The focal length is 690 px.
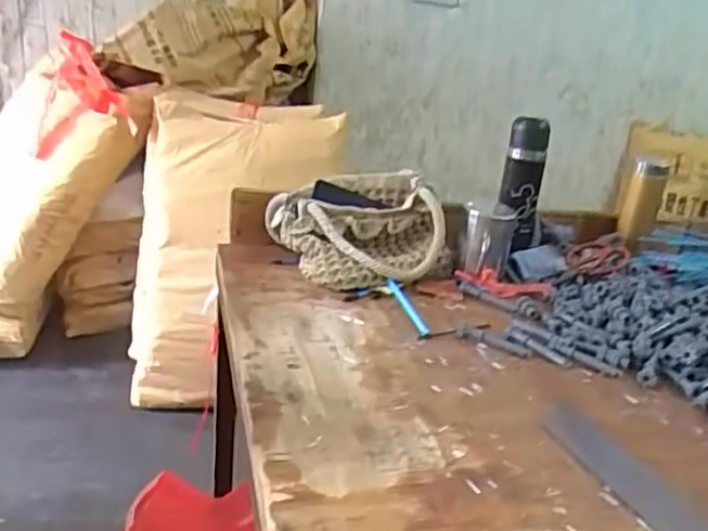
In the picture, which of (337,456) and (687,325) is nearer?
(337,456)

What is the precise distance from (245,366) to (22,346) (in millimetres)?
1894

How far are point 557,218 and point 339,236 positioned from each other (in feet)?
1.414

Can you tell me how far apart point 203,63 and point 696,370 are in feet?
6.995

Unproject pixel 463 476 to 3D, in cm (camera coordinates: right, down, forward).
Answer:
(10.0, 19.2, 61.6)

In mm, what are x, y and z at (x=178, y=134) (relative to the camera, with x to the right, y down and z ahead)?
(-528, -393, 2174)

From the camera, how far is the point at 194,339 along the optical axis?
6.764ft

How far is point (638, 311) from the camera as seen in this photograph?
0.928 metres

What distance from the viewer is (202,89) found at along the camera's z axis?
8.657 feet

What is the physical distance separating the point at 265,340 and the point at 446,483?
0.313 meters

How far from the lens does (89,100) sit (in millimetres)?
2519

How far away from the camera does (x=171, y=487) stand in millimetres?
1250

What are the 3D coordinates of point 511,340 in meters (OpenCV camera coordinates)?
(0.205, 0.098, 0.885)

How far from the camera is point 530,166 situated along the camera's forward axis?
115.7 cm

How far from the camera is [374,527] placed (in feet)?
1.764

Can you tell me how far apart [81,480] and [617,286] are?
58.55 inches

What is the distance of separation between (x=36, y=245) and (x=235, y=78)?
2.949ft

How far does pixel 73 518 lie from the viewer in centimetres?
167.2

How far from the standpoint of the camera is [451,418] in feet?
2.304

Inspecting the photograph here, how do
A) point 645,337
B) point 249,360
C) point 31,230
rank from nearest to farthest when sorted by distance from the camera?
point 249,360 → point 645,337 → point 31,230

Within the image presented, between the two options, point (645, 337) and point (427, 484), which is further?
point (645, 337)

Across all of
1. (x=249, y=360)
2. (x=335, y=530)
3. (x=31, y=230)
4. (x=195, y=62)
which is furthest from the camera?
(x=195, y=62)

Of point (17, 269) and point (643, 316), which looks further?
point (17, 269)
